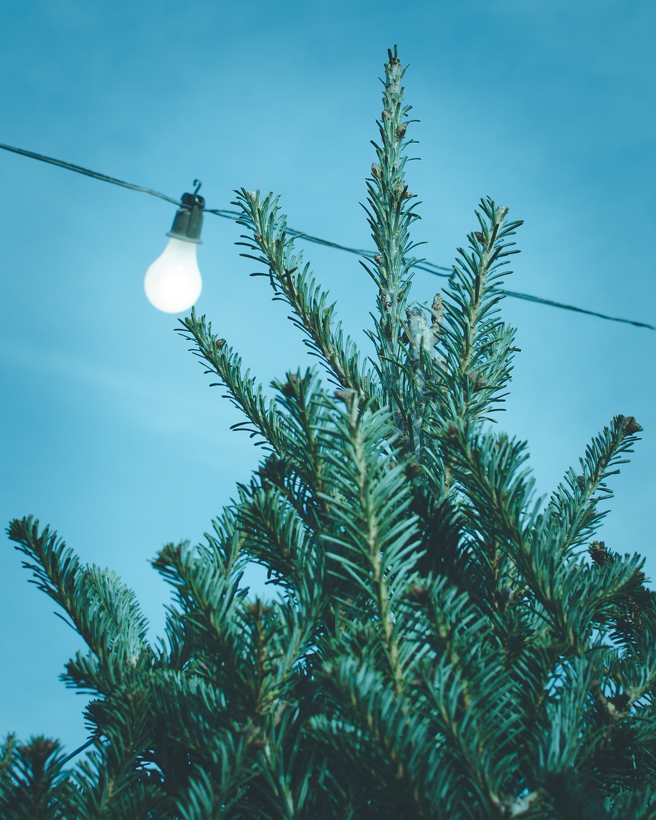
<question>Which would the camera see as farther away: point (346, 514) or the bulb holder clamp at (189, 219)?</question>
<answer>the bulb holder clamp at (189, 219)</answer>
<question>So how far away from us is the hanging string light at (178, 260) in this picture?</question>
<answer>1167 mm</answer>
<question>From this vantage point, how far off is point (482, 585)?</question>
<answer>948 mm</answer>
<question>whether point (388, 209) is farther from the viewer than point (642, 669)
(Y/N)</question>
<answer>Y</answer>
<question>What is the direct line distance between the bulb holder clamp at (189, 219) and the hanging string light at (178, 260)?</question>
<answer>55 mm</answer>
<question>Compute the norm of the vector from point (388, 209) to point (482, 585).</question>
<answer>491 mm</answer>
